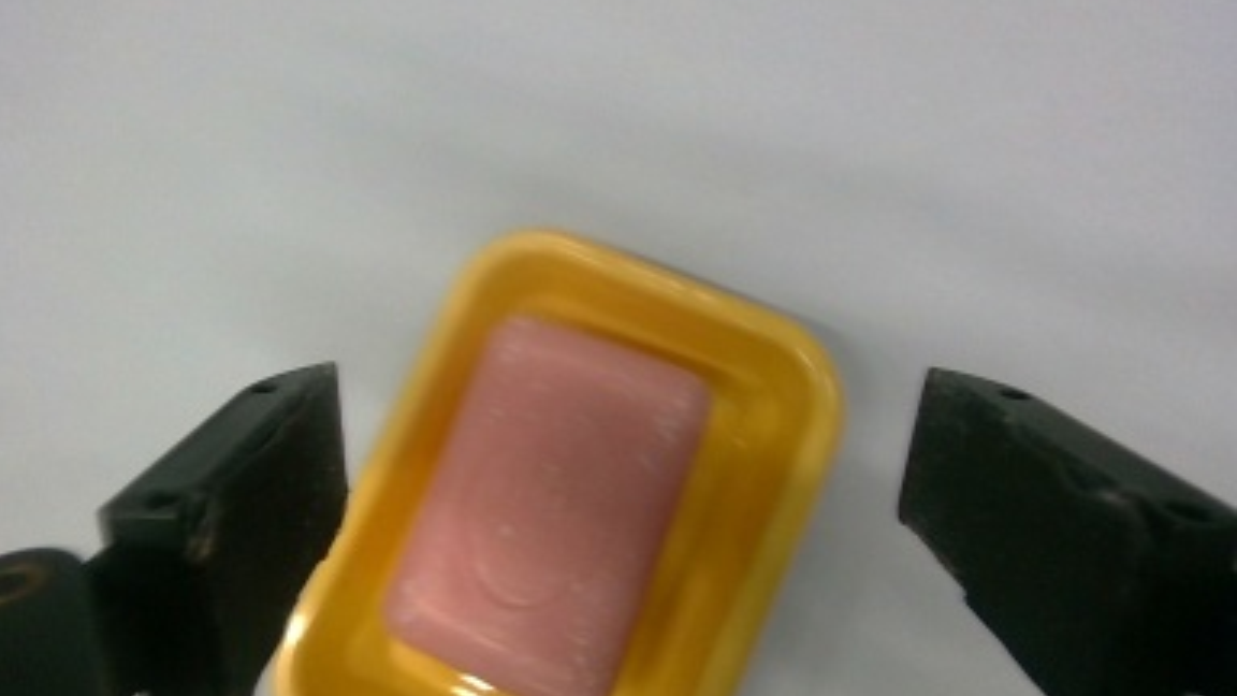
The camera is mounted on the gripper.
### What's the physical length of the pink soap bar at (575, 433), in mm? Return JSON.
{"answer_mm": 76}

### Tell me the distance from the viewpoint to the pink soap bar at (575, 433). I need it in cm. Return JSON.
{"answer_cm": 15.0}

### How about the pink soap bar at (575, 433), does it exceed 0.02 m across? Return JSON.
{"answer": true}

